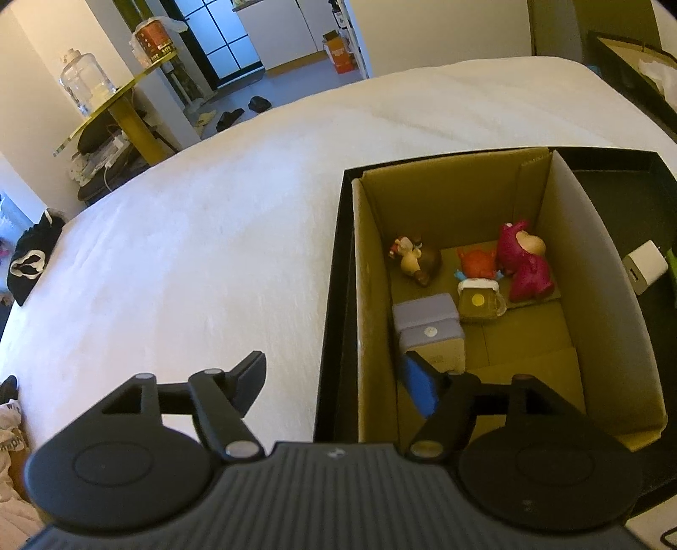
[request] Which would the camera see as farther away: the gold side table located at (123, 101) or the cardboard box located at (593, 253)?
[reply] The gold side table, it's more distant.
[request] please estimate depth for pixel (500, 262)
(Unit: cm)
[reply] 22 cm, roughly.
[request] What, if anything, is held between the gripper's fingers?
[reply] The gripper does not appear to be holding anything.
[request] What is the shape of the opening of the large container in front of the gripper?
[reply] The opening is roughly rectangular.
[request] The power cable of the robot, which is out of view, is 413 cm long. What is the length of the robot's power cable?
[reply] 413 cm.
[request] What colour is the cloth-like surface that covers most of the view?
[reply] White or cream.
[request] What's the depth to the spot located at (480, 300)? (Unit: cm)
[reply] The camera is 20 cm from the spot located at (480, 300).
[request] I'd like the distance from the camera to the lilac block located at (430, 325). (Unit: cm)
[reply] About 18 cm from the camera.
